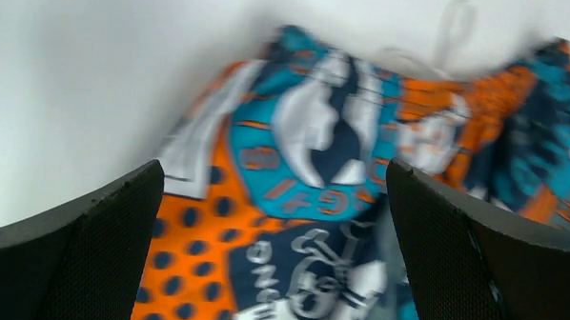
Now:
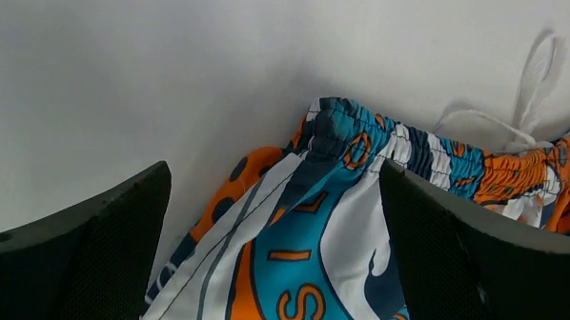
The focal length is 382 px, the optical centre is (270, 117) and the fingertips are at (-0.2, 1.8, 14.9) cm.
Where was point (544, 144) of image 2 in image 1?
[456, 79]
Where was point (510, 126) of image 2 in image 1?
[430, 66]
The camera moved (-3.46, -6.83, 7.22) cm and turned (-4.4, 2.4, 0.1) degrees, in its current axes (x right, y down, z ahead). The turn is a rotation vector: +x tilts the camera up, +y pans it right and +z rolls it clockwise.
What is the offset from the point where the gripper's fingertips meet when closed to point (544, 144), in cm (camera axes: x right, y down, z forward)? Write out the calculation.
Same point in image 1: (456, 79)
Lens distortion: small
Without the rotation = (456, 79) rotated by (4.4, -2.4, -0.1) degrees = (438, 50)
Disparity in x = 438 - 544 = -106 px
Pixels from centre = 438 - 270 = 168 px
Depth = (focal length · move right - pixels from centre · move ahead) / disparity = (382 · (-3.46) - 168 · 7.22) / (-106) = (-1321.72 - 1212.96) / (-106) = -2534.68 / (-106) = 23.9 cm
Right of the camera ≈ 17.6 cm
Down from the camera ≈ 1.7 cm
From the fingertips = (right, down, depth) - fingertips = (17.6, 1.7, 23.9) - (-0.2, 1.8, 14.9) = (17.8, -0.1, 9.0) cm
Would closing now pinch that exact spot? no
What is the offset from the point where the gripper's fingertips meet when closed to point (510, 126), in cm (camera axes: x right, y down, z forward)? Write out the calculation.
Same point in image 1: (430, 66)
Lens distortion: small
Without the rotation = (430, 66) rotated by (4.4, -2.4, -0.1) degrees = (413, 37)
Disparity in x = 413 - 510 = -97 px
Pixels from centre = 413 - 270 = 143 px
Depth = (focal length · move right - pixels from centre · move ahead) / disparity = (382 · (-3.46) - 143 · 7.22) / (-97) = (-1321.72 - 1032.46) / (-97) = -2354.18 / (-97) = 24.3 cm
Right of the camera ≈ 15.6 cm
Down from the camera ≈ 0.6 cm
From the fingertips = (right, down, depth) - fingertips = (15.6, 0.6, 24.3) - (-0.2, 1.8, 14.9) = (15.8, -1.2, 9.4) cm
Would closing now pinch that exact spot? no
